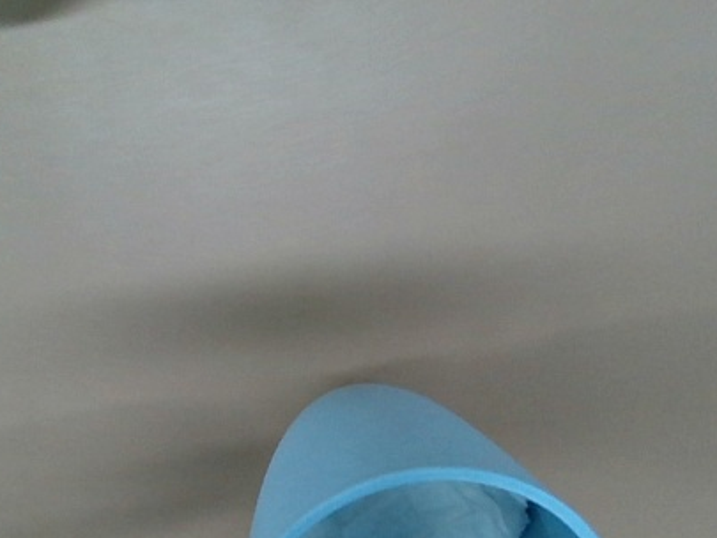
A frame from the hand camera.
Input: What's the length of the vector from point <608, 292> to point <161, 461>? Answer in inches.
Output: 8 in
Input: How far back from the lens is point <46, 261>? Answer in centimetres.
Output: 27 cm
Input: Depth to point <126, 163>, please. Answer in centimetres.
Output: 27 cm
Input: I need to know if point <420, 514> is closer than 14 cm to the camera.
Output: no
